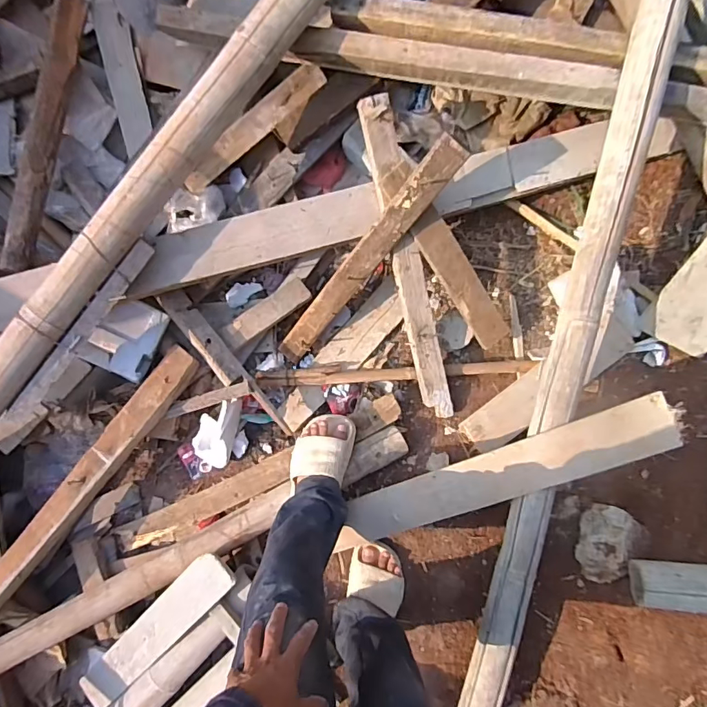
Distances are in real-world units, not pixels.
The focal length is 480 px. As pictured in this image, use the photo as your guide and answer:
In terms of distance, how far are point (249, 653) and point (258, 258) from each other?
74.9 centimetres

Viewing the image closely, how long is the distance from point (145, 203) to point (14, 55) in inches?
22.49

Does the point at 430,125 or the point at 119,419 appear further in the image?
the point at 430,125

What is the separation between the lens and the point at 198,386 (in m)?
1.118

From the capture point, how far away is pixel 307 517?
2.888 ft

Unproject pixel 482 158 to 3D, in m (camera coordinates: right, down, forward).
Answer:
(0.262, -0.400, 1.087)

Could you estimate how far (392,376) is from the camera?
1.171 m

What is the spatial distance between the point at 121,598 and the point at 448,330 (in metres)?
0.991

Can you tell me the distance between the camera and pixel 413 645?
1084 mm

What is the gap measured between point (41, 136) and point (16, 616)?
3.651 ft

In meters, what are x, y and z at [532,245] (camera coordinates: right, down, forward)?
(0.421, -0.248, 1.235)

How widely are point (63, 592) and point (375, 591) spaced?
0.850 meters

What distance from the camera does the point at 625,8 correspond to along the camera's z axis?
1117 mm

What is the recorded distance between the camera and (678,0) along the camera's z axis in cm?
92.0

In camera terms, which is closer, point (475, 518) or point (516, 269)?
point (475, 518)

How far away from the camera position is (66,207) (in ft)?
3.500

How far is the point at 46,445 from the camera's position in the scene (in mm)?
1100

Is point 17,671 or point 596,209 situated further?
point 17,671

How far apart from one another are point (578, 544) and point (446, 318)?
583mm

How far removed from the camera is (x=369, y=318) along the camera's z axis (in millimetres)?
1202

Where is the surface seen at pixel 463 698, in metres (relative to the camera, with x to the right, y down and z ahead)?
(0.239, 0.758, 0.992)
